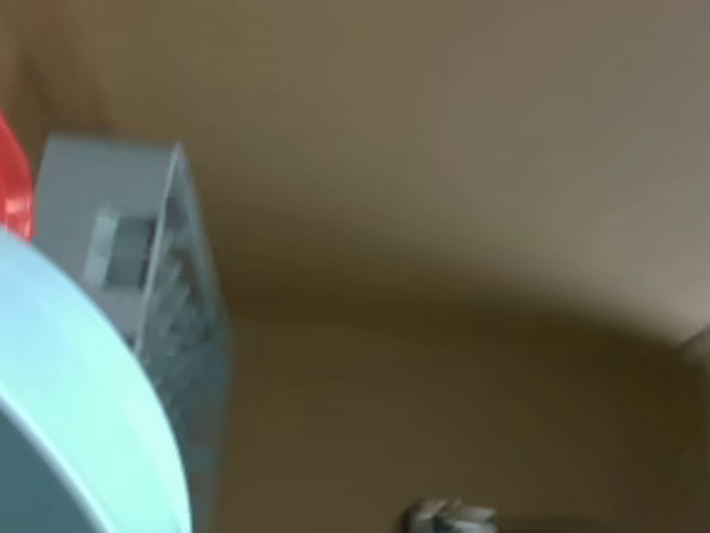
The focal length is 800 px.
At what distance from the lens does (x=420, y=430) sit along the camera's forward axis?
1163 millimetres

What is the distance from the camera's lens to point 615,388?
3.937ft

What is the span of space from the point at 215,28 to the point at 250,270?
415 millimetres

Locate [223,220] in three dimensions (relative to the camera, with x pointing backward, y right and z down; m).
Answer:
(-0.906, -0.151, -0.052)

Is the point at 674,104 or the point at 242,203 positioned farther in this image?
the point at 242,203

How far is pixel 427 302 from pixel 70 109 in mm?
574

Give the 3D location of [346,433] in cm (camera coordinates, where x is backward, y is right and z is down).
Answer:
(-115.6, -1.5, 23.9)

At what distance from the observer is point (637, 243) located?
37.17 inches

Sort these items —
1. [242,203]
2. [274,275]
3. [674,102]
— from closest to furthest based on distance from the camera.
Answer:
[674,102], [242,203], [274,275]

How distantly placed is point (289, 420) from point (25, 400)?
3.651 feet

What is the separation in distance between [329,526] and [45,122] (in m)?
0.717

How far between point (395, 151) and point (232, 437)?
54.1 cm

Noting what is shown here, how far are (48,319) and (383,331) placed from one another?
1120mm

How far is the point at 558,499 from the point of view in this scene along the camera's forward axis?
3.696ft

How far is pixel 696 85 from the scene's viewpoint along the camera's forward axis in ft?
2.332

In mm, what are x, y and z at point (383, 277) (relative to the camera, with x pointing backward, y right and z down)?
(-1021, 30, 15)

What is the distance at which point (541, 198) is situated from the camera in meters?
0.867

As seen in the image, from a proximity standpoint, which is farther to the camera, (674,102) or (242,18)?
(674,102)

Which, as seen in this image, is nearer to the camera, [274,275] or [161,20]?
[161,20]

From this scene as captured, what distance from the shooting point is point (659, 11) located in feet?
2.081

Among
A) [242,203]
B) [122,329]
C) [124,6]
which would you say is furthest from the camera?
[242,203]

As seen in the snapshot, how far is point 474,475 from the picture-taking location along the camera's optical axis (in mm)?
1136

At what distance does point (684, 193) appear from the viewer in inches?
33.85
